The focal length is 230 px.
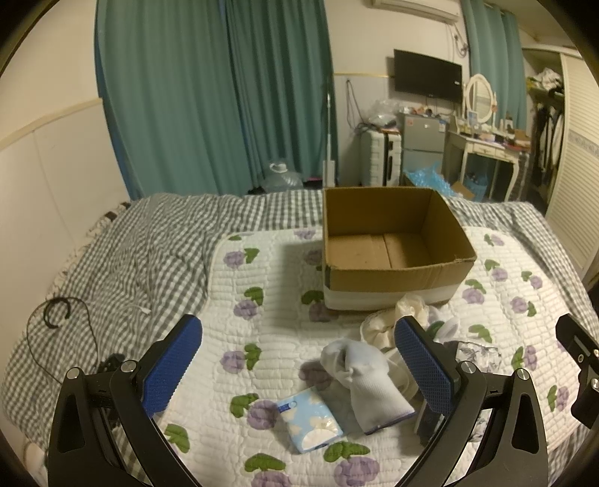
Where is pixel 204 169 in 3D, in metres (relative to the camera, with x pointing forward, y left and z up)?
(1.452, 0.649, 0.576)

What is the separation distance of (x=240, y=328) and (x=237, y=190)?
1.876 meters

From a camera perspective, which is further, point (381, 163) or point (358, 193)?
point (381, 163)

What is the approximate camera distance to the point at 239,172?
6.678ft

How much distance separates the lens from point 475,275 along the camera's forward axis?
35.7 cm

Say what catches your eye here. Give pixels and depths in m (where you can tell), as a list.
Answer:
- white sock (363,382): 0.202 m
- floral quilt (277,337): 0.332 m
- small blue tissue pack (311,420): 0.212 m
- floral tissue pack (481,352): 0.172 m
- cream lace cloth (408,311)
- black cable (56,315)

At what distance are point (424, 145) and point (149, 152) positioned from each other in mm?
1965

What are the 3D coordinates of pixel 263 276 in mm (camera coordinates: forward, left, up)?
(418, 62, -44)

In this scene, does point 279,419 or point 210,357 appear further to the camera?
point 210,357

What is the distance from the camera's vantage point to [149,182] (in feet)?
3.063

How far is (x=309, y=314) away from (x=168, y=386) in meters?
0.299

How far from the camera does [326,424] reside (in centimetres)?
20.6

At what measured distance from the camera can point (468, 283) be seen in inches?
13.59

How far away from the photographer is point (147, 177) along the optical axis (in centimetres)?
91.2

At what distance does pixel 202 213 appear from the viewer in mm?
627

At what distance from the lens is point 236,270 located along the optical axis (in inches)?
17.13

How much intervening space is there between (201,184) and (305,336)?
4.685 ft

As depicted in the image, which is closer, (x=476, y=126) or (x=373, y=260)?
(x=373, y=260)
